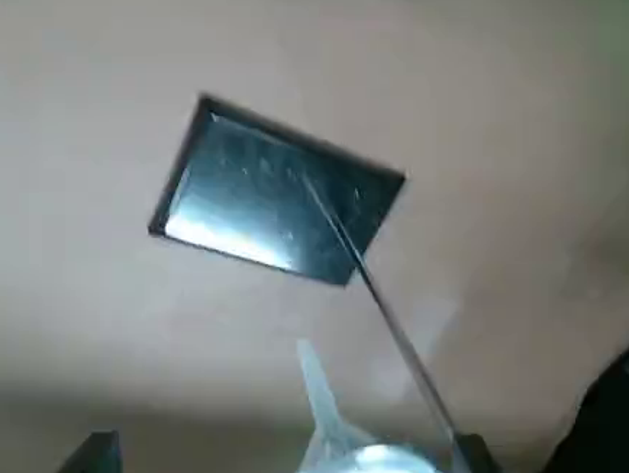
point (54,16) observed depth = 40.4 centimeters
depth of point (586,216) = 63.6 centimeters
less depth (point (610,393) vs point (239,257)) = point (239,257)
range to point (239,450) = 68.1 centimeters
